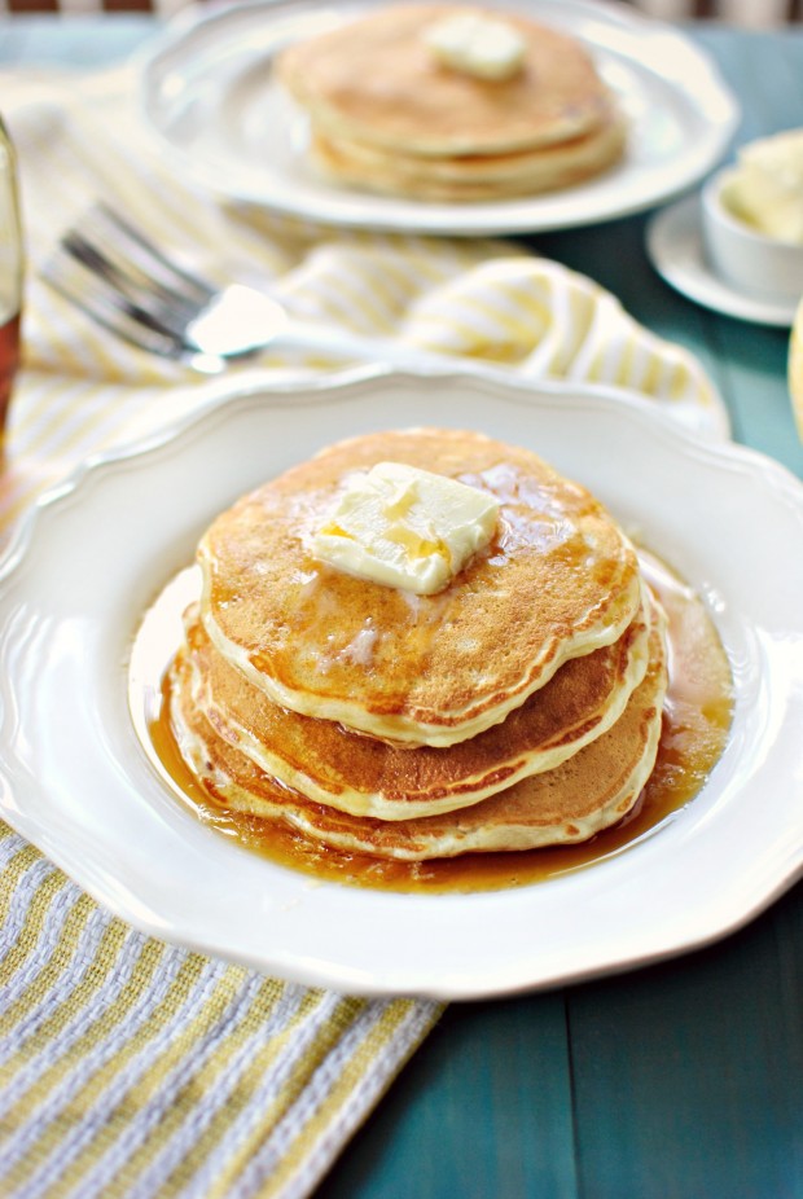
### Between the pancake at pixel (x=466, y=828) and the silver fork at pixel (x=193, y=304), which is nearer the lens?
pancake

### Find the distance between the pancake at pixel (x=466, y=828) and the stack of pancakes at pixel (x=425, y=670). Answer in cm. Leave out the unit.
3.3

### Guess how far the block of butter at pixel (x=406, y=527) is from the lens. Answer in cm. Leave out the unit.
40.1

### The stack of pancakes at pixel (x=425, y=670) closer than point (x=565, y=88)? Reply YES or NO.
YES

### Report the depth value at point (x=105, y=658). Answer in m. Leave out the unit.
0.430

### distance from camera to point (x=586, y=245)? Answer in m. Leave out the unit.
0.638

